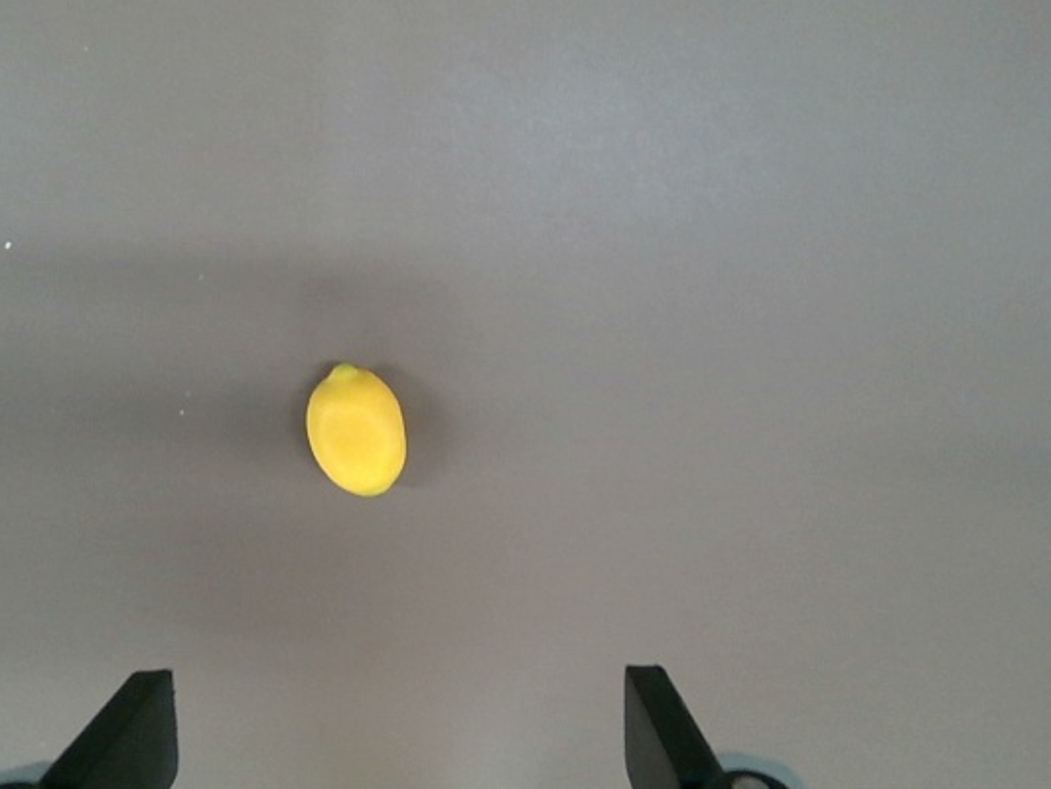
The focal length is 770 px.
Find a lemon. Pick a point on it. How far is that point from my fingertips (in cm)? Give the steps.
Where the fingertips would meet: pixel (400, 681), depth ≈ 16.4 cm
Lemon: pixel (355, 429), depth ≈ 48.9 cm
Forward = object depth - fingertip depth = 48.9 - 16.4 = 32.5 cm
Right of the fingertips ≈ -5.0 cm
Down from the fingertips ≈ -4.3 cm
Distance = √(forward² + right² + down²) = √(32.5² + (-5.0)² + (-4.3)²) = 33.2 cm
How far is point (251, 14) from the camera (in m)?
0.47
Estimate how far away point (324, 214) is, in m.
0.50
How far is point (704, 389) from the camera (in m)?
0.53
